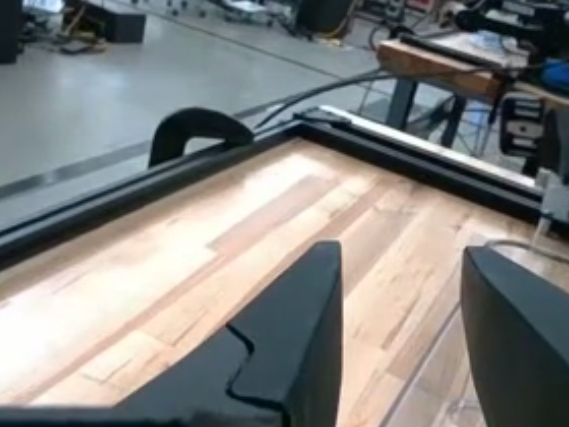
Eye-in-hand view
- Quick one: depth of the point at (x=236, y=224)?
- 0.59 m
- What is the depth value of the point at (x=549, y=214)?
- 0.73 m
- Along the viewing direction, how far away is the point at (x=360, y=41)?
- 5.14 m
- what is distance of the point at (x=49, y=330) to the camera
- 0.42 m
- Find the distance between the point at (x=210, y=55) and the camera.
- 4.84 m
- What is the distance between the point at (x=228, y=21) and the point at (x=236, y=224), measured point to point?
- 5.06 m
